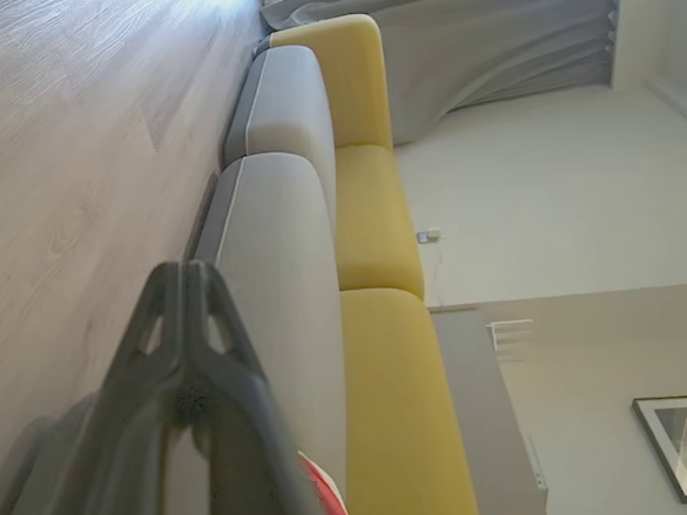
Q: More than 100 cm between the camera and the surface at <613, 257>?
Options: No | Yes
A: Yes
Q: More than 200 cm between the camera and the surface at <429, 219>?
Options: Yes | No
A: Yes
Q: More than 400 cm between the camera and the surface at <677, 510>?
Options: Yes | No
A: No
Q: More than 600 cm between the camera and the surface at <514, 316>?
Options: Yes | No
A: No
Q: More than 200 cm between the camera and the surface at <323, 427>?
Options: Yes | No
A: No
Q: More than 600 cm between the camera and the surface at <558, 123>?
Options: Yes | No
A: No
